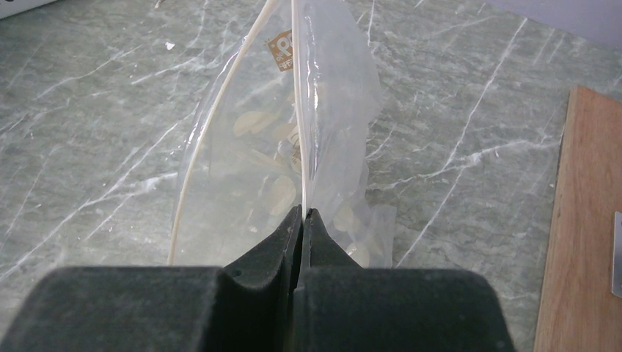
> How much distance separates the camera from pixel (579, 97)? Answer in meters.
0.433 meters
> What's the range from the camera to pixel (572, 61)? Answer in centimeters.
47.0 centimeters
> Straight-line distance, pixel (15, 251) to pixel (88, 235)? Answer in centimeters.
6.4 centimeters
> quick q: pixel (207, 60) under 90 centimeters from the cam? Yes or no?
yes
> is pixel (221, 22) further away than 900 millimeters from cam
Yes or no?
no
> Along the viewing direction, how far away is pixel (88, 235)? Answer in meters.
0.315 meters
